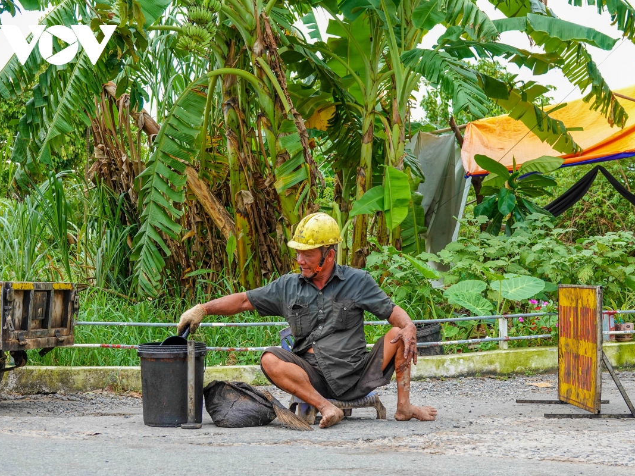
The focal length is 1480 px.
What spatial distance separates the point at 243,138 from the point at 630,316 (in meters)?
5.57

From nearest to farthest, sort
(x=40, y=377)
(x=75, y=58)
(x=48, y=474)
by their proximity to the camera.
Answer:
(x=48, y=474)
(x=40, y=377)
(x=75, y=58)

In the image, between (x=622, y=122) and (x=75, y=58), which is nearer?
(x=75, y=58)

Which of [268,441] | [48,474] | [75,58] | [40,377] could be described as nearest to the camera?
[48,474]

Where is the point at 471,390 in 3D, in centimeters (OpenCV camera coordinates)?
(157, 155, 1515)

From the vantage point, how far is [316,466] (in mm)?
7891

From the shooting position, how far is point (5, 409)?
41.4 ft

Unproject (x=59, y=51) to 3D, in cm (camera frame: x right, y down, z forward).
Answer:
(-298, -216, 1720)

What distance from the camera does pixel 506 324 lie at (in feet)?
56.4

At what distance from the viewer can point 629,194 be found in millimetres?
24562

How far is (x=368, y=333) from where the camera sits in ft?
56.7

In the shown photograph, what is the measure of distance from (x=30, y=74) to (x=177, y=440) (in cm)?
837

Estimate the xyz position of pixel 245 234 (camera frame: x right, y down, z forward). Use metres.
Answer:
(-0.88, -0.05, 18.13)

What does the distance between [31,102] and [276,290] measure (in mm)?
6696

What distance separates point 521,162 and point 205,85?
28.4 feet

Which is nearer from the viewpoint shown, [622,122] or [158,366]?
[158,366]

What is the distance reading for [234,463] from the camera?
803cm

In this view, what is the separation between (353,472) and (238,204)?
10.7 metres

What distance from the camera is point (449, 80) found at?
55.3 feet

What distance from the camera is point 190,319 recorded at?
10.6 meters

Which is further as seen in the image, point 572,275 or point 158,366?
point 572,275

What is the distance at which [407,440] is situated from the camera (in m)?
9.60

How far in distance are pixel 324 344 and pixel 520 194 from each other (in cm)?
1346
